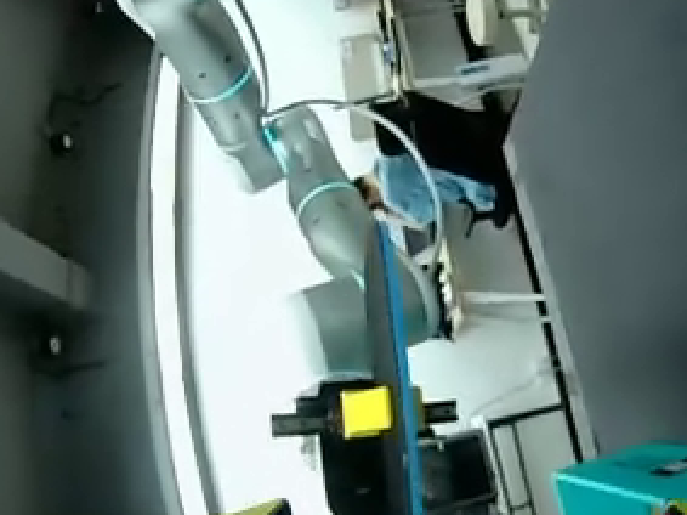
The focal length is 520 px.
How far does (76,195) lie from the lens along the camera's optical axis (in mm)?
3513

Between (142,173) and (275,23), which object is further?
(275,23)

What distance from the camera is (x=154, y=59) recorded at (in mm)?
3803

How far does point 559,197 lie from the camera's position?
2.661ft

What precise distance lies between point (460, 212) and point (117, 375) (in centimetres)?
237.8

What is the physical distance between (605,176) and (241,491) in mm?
3085

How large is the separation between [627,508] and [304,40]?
415.8 centimetres

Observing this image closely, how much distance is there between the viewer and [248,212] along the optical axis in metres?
3.636

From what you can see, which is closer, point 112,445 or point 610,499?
point 610,499

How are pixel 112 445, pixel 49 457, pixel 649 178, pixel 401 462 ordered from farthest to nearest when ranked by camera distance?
pixel 112 445 → pixel 49 457 → pixel 649 178 → pixel 401 462

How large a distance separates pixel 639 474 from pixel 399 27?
11.506 ft

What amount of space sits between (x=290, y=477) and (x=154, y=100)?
2835 millimetres

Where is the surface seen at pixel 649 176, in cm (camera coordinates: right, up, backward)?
(33.7, 10.1, -50.0)

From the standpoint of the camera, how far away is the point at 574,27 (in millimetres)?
616

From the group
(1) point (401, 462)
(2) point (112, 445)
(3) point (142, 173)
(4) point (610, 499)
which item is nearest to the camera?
(1) point (401, 462)

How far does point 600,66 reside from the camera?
0.566 m

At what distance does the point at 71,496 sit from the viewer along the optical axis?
2.719m

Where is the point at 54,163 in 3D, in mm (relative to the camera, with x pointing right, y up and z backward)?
(-2199, 730, -3364)

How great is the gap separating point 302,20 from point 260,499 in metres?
3.706

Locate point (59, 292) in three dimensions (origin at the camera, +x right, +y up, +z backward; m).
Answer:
(-1.767, -0.153, -2.803)

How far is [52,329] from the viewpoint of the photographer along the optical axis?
9.993 ft

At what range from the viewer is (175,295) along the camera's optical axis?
3.340 metres

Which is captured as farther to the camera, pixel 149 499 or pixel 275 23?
pixel 275 23
